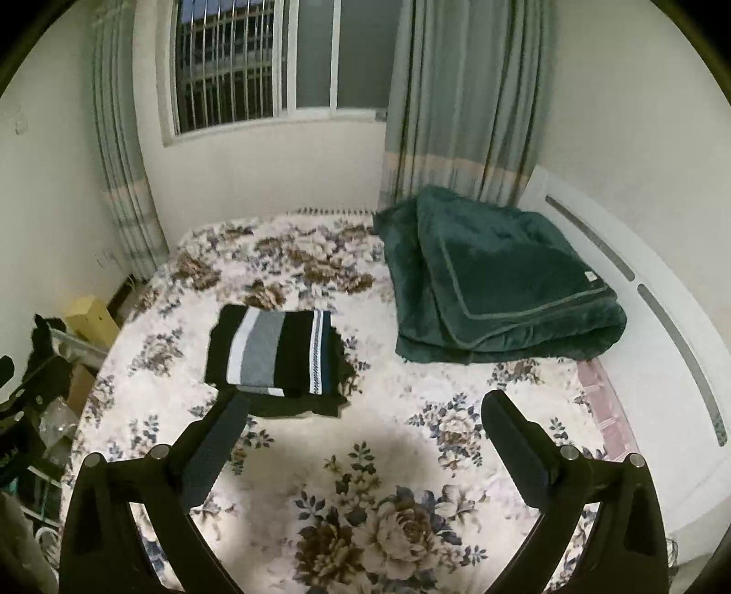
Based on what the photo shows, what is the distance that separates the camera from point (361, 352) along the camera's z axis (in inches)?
36.55

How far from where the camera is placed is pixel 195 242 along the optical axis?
136.7 centimetres

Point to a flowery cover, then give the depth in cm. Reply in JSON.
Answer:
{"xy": [320, 462], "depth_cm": 67.2}

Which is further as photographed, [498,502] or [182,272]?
[182,272]

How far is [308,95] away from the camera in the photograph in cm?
149.8

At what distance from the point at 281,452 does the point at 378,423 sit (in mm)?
278

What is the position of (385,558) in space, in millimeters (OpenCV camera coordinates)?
(61, 574, 496)

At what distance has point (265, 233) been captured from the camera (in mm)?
1419

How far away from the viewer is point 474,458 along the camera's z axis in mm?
687

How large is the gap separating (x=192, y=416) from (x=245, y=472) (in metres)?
0.239

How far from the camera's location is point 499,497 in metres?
0.595

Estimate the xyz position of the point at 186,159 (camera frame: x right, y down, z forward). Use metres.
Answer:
(-1.199, -1.066, 1.538)

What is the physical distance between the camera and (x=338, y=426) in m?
0.751

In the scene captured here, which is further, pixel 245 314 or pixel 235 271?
pixel 235 271

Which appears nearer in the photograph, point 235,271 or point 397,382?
point 397,382

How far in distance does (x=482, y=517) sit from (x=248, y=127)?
217.9cm

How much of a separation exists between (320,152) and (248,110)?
0.695 metres

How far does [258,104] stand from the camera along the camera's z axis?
154.0 cm
